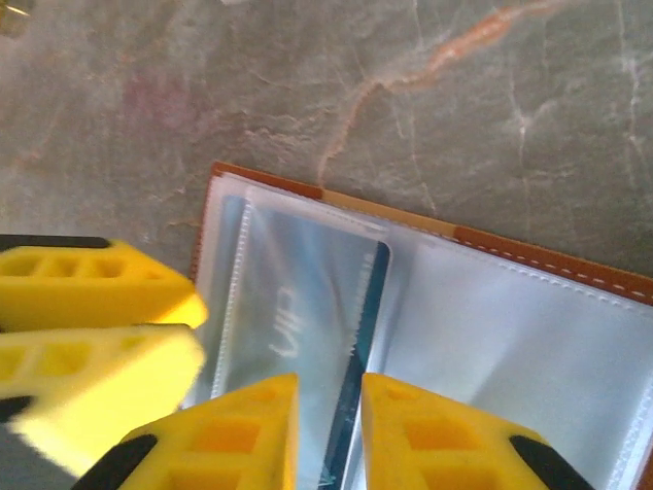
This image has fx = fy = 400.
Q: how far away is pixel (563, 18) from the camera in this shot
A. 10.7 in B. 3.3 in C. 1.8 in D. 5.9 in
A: B.
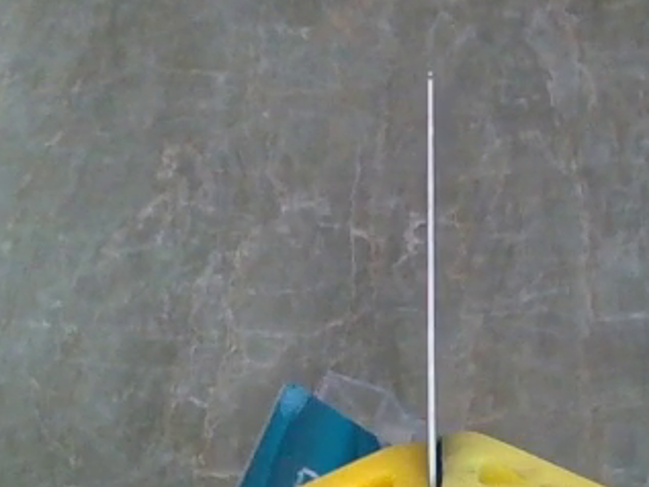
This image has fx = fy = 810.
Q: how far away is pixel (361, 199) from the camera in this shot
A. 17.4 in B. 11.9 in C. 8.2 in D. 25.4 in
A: A.
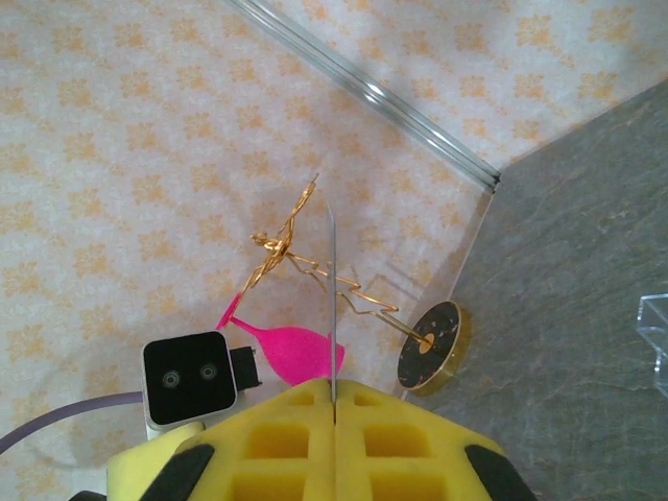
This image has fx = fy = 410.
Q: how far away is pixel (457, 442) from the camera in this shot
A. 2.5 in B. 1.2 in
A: A.
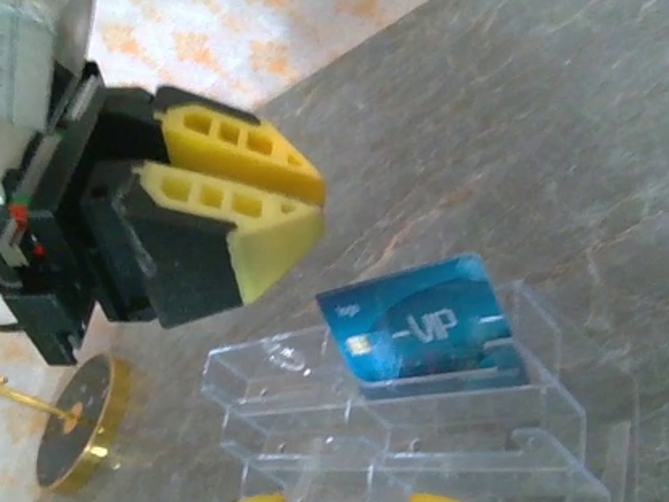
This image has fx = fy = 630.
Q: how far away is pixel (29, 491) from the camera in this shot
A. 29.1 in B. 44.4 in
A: A.
